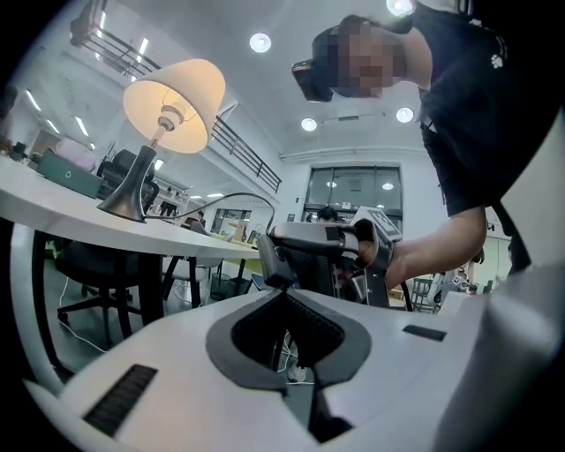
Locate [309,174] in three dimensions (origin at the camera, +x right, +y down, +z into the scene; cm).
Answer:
(111.9, -210.8, 517.6)

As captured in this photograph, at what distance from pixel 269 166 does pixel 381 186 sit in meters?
4.24

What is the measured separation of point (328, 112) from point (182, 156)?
4.52m

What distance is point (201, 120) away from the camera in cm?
17.3

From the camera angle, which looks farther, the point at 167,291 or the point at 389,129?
the point at 389,129

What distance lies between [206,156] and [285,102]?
10.900 feet

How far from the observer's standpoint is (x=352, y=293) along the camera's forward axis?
13.6 centimetres

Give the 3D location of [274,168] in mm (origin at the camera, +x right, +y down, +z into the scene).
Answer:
(-326, -2377, 5211)

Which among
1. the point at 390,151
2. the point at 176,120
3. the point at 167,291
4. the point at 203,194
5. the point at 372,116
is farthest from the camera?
the point at 203,194

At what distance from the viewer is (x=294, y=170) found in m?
5.44

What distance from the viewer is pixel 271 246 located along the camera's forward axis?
13.9 centimetres

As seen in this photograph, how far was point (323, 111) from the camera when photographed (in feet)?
11.75

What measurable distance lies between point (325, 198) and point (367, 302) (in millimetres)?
5070

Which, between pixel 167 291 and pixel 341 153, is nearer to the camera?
pixel 167 291

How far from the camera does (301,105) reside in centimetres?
356.5

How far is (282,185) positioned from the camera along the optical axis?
5511 millimetres

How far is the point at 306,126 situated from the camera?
3.84 m
